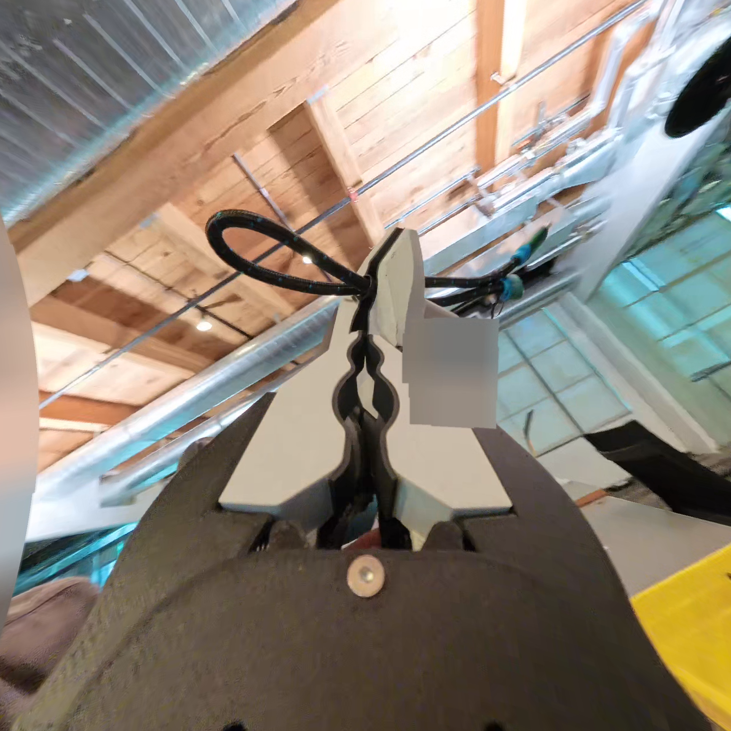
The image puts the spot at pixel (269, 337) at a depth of 3.09 m.
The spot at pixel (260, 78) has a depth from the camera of 1.39 m.
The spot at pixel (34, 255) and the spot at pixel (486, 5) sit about 2.97 m from each other.
